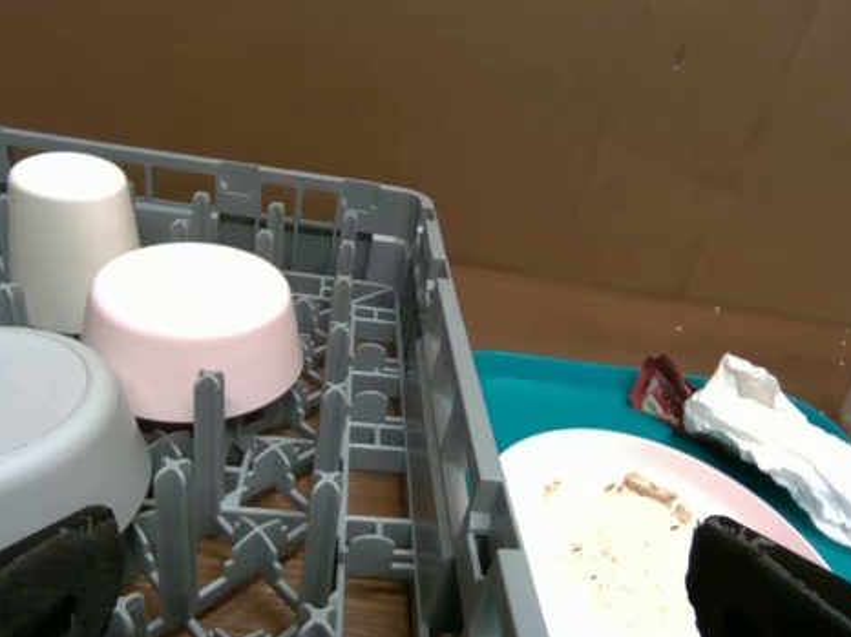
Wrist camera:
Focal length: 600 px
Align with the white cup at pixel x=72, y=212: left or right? left
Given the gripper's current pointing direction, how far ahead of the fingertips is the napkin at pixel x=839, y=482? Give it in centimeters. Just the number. 21.2
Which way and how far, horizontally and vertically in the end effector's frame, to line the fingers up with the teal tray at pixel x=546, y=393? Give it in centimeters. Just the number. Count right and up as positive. (10.3, -16.4)
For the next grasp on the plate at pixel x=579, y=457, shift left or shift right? right
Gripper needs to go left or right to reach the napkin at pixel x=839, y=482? right
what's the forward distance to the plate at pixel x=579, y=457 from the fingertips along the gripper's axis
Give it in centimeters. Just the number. 20.3
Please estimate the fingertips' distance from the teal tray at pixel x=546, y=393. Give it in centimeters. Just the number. 36.2
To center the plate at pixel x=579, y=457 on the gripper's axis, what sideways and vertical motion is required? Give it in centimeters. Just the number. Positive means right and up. (9.9, -14.3)
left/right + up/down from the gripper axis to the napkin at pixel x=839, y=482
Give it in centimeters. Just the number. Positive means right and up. (26.4, -17.0)
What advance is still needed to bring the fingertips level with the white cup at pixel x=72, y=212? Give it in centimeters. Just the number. 23.7
